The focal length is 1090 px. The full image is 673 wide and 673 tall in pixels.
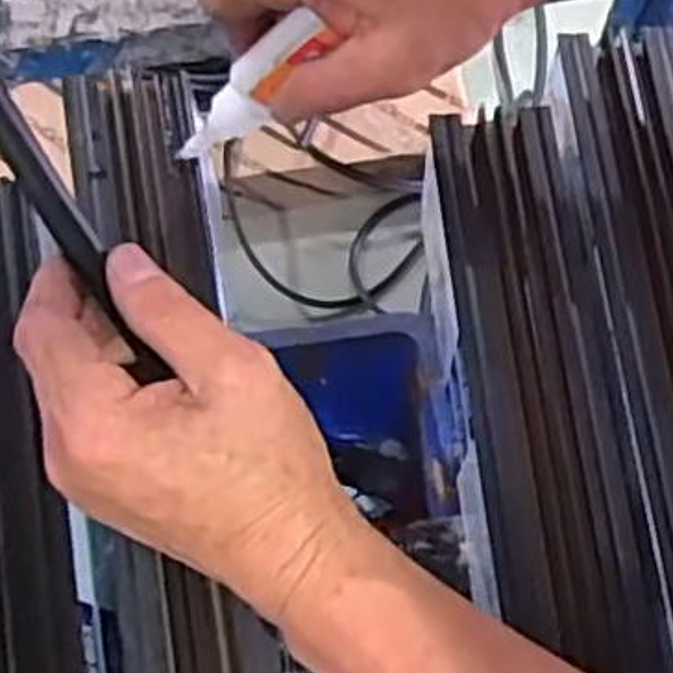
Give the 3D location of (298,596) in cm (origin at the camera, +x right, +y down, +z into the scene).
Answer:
(-1.2, 8.3, 35.9)

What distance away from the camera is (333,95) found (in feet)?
1.32

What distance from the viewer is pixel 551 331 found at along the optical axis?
454mm

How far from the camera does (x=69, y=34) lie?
2.009 ft

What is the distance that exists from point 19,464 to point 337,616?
191mm

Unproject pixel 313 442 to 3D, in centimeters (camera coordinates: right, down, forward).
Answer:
(-0.7, 3.6, 37.4)

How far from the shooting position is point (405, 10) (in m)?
0.37

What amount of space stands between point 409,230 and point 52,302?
3.648 ft

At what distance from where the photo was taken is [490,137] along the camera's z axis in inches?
18.46

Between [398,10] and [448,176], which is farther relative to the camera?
[448,176]

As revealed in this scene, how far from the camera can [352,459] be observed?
1310mm

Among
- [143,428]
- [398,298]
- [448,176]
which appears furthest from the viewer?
[398,298]

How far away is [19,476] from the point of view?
48.2cm

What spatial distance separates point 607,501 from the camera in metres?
0.43

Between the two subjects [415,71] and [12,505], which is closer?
[415,71]

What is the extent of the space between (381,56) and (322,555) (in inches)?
6.76

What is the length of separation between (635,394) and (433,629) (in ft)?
0.50

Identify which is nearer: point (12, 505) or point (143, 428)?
point (143, 428)

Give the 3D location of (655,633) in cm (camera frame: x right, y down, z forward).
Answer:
(11.8, 11.0, 40.3)

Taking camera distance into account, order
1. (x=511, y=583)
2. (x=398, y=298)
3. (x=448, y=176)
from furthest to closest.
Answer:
(x=398, y=298), (x=448, y=176), (x=511, y=583)

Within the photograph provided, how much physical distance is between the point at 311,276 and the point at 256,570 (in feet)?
3.66

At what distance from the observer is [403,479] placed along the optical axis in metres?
1.30

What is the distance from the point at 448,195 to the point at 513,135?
0.131 ft
